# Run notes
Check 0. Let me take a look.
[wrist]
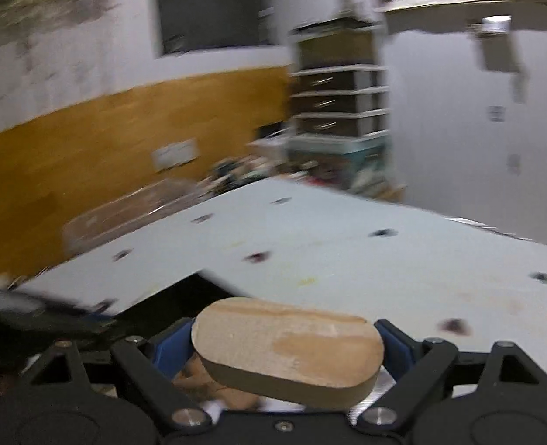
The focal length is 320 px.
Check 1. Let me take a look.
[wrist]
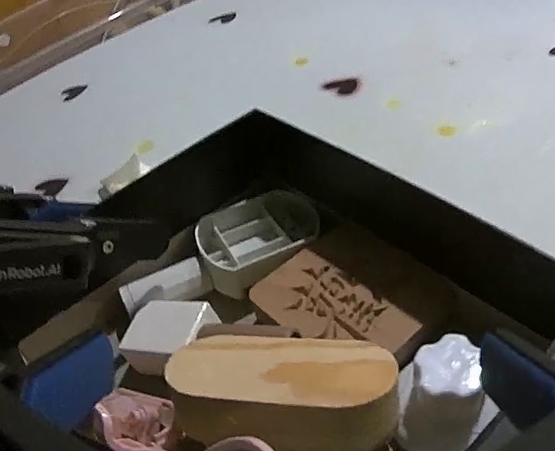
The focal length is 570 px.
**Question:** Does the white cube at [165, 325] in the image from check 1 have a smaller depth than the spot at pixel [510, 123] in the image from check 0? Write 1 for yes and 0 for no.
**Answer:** 1

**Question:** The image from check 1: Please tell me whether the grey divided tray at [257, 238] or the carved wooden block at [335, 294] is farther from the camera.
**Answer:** The grey divided tray

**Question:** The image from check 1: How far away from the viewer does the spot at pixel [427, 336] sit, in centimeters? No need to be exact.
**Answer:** 24 cm

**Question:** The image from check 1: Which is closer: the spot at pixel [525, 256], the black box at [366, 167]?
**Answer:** The spot at pixel [525, 256]

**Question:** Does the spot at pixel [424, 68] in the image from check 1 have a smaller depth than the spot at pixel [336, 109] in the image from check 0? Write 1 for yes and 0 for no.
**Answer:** 1

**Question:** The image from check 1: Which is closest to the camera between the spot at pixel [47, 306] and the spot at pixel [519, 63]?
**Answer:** The spot at pixel [47, 306]

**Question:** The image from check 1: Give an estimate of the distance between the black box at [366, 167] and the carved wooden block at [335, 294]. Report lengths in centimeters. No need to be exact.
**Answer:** 6 cm

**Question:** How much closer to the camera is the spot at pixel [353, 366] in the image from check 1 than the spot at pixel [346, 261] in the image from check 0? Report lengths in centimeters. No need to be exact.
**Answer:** 24 cm

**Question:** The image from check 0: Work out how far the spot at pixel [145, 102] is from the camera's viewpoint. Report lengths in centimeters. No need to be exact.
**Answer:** 114 cm

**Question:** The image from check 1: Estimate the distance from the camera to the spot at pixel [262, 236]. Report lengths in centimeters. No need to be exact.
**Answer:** 31 cm

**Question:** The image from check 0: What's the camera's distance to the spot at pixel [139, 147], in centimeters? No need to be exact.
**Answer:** 117 cm

